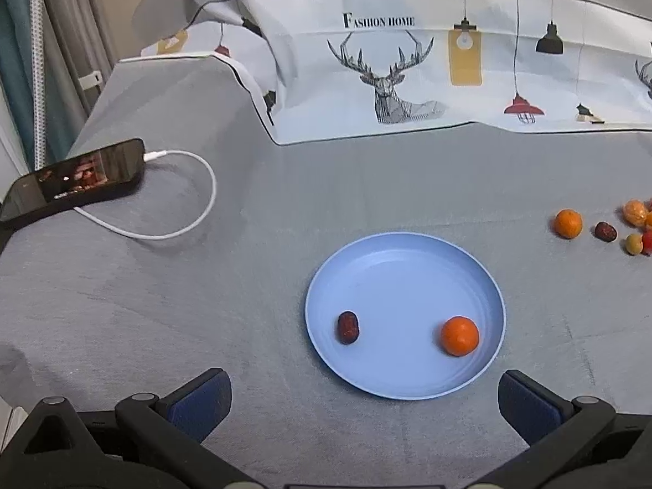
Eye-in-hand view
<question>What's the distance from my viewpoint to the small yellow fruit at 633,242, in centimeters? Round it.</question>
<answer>46 cm</answer>
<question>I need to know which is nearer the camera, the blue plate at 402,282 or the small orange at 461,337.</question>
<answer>the small orange</answer>
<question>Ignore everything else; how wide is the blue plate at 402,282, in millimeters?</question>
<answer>195 mm</answer>
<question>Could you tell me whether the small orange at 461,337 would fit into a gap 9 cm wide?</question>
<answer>yes</answer>
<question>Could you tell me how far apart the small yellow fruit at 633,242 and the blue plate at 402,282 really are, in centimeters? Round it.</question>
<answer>32 cm</answer>
